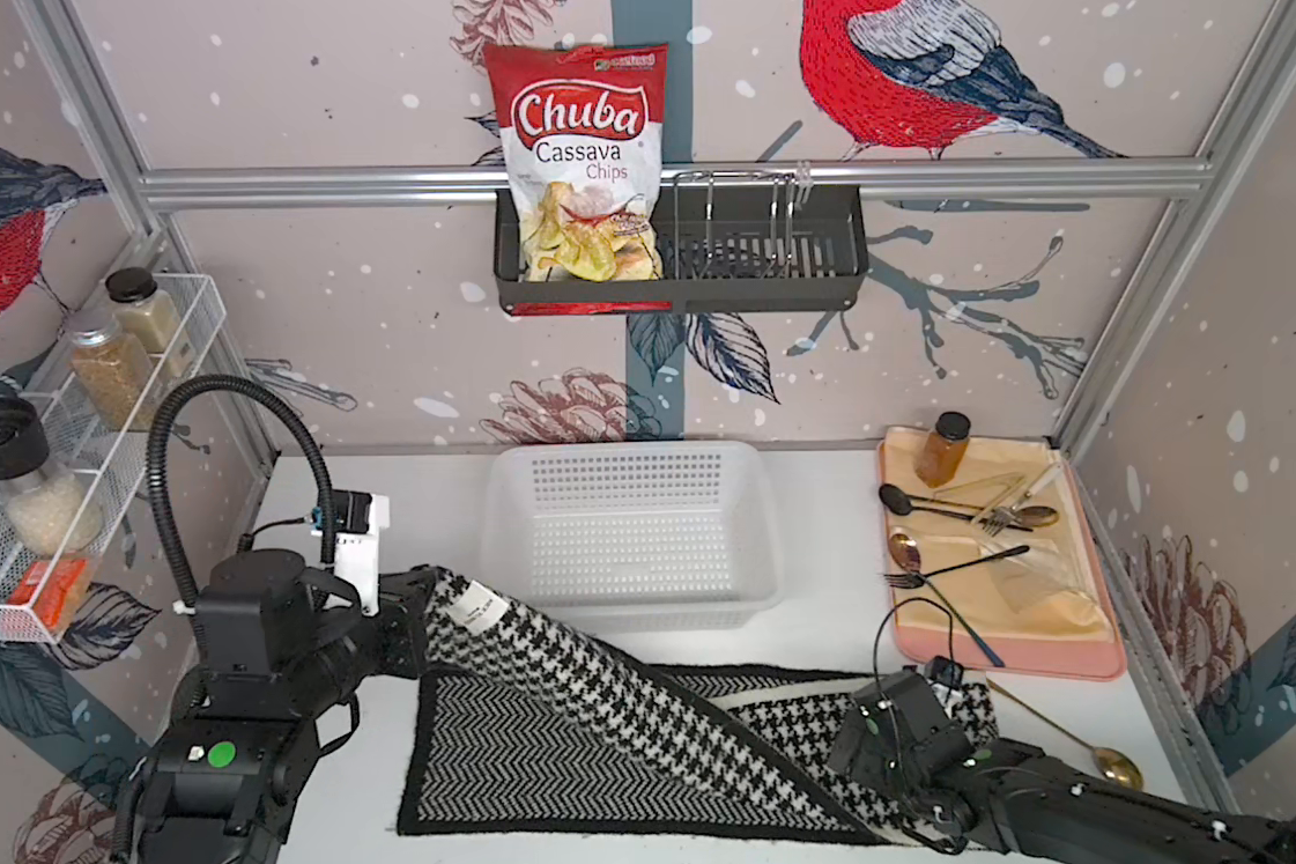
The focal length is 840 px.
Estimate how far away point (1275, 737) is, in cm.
89.3
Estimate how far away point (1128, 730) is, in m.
0.94
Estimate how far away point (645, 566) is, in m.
1.09
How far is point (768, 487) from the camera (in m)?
1.06
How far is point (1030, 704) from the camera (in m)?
0.96
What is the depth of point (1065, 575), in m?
1.08
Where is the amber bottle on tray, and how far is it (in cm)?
(940, 456), 114.6 cm
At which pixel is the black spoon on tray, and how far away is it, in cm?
(893, 499), 115.0 cm
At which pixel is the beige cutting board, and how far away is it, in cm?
(1005, 544), 111.1 cm
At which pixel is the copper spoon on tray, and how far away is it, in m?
(902, 548), 1.081 m
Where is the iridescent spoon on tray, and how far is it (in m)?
(1029, 512), 1.131 m
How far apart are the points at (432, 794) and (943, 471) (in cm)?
78.7
